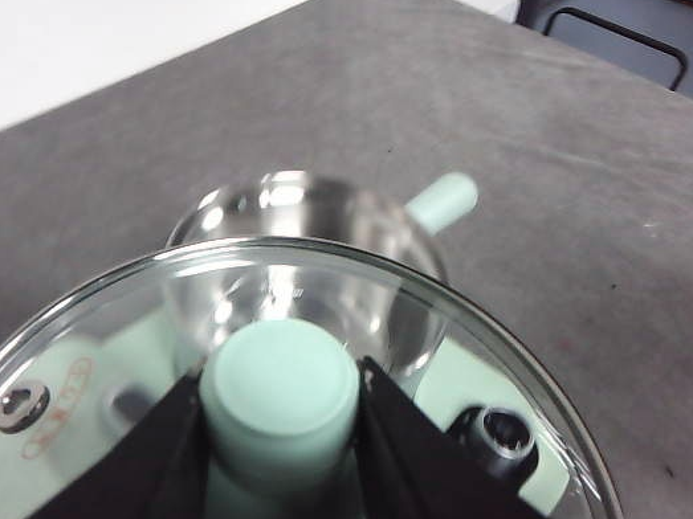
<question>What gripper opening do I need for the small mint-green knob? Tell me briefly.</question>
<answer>About 26 mm.</answer>
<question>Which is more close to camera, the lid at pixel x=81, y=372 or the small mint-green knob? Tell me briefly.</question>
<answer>Closer: the small mint-green knob</answer>
